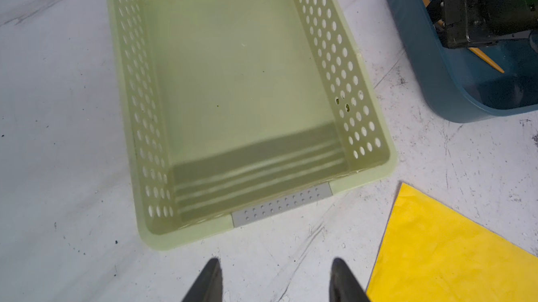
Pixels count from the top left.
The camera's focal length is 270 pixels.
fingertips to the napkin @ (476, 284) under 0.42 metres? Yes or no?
Yes.
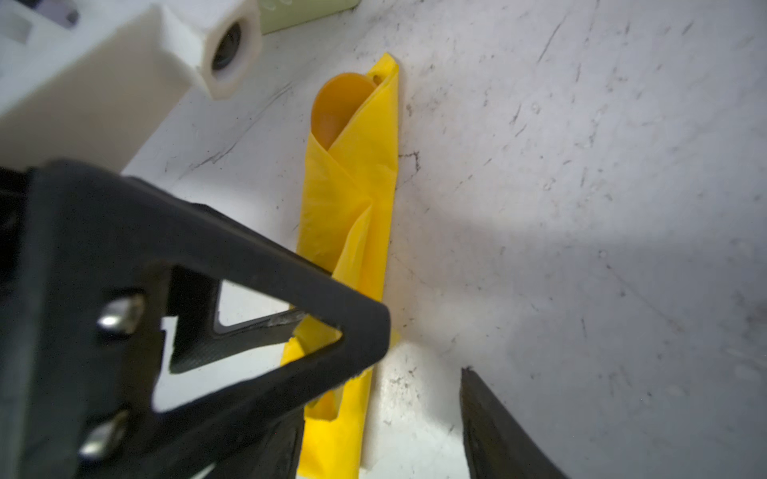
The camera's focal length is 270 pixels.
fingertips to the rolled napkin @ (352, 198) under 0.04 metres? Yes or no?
No.
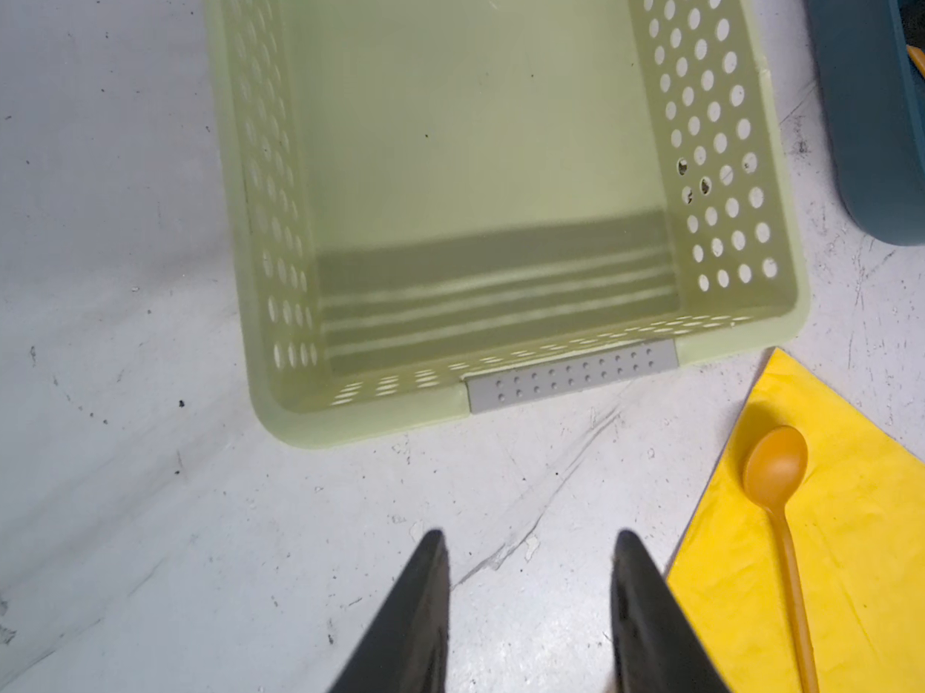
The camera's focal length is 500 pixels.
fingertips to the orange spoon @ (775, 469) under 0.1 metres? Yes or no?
No.
